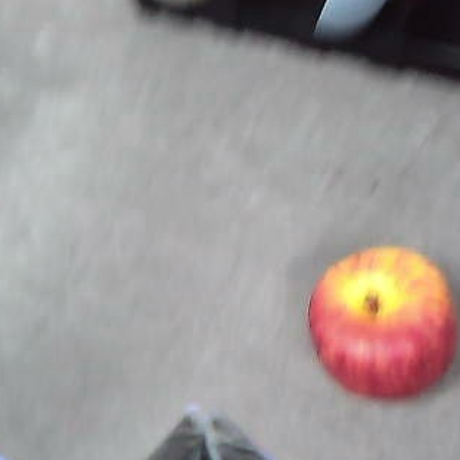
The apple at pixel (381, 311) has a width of 0.066 m.
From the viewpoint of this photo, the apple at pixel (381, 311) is 0.309 m away.
